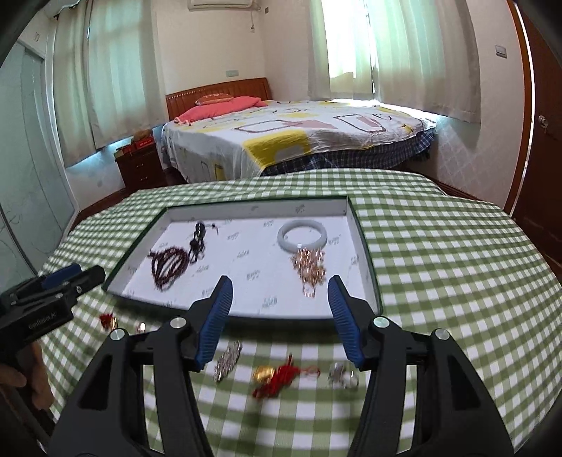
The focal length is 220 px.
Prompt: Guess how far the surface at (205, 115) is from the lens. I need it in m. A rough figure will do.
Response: approximately 1.81 m

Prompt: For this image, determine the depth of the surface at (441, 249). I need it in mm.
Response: approximately 254 mm

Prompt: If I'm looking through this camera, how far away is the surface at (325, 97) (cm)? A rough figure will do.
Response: approximately 180 cm

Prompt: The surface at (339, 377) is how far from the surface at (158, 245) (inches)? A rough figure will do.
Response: approximately 13 in

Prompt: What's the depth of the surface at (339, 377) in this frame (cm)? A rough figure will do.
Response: approximately 15 cm

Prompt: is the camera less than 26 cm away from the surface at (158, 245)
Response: no

